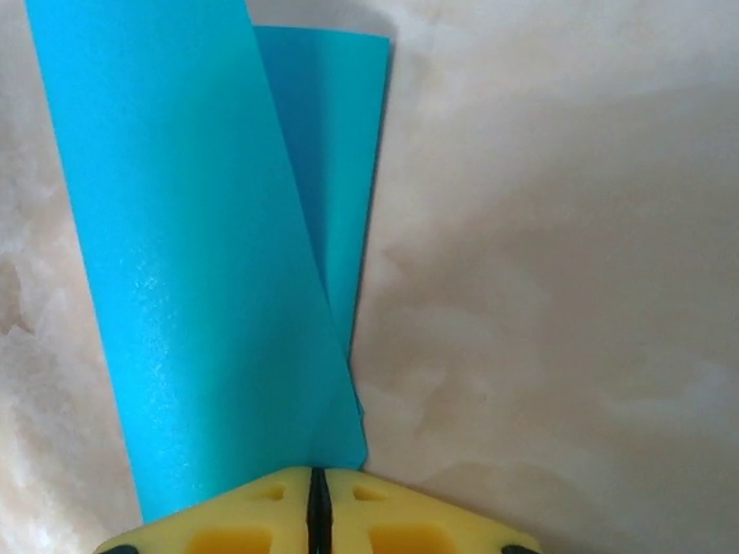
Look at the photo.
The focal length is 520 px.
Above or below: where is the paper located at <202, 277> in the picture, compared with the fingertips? Above
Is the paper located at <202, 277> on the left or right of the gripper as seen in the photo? Left
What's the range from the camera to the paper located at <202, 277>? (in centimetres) 7.5 cm
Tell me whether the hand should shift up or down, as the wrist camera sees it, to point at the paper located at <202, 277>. Up
